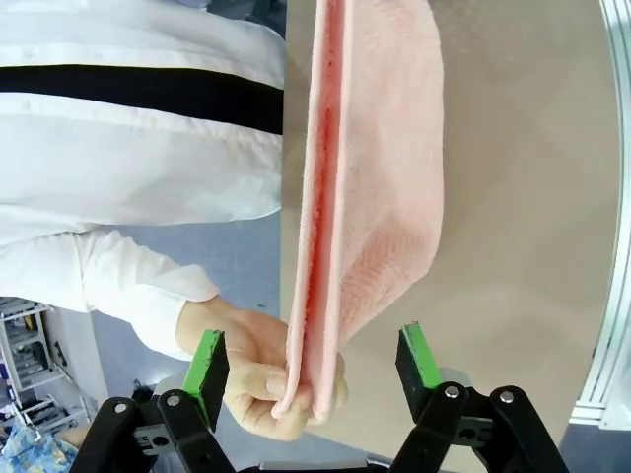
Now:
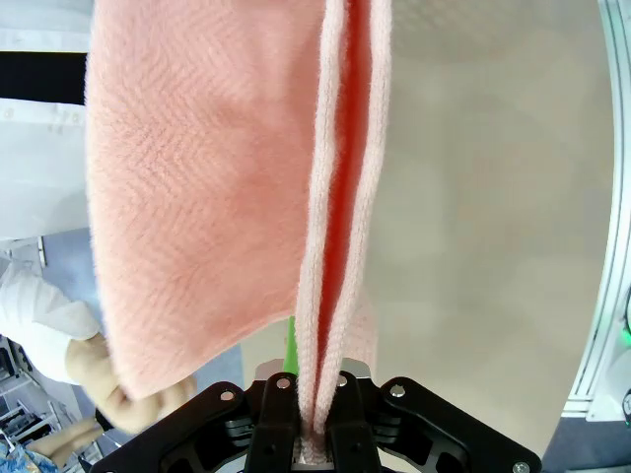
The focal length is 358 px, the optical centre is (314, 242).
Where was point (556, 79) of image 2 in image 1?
[565, 98]
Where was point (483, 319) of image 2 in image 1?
[498, 317]
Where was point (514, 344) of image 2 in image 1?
[526, 341]
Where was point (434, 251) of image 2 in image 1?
[454, 253]
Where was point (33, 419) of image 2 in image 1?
[62, 412]
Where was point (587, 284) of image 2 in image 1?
[594, 287]
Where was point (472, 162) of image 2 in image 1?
[489, 173]
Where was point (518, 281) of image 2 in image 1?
[529, 282]
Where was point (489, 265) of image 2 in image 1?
[503, 266]
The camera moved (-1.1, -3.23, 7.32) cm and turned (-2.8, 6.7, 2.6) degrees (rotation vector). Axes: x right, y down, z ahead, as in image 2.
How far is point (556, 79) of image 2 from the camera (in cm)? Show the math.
Same point in image 1: (565, 98)
Lens distortion: too large to triangulate
Estimated depth ~ 37.5 cm
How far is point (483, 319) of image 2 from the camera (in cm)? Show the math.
Same point in image 1: (498, 317)
Lens distortion: too large to triangulate
Estimated depth ~ 47.9 cm
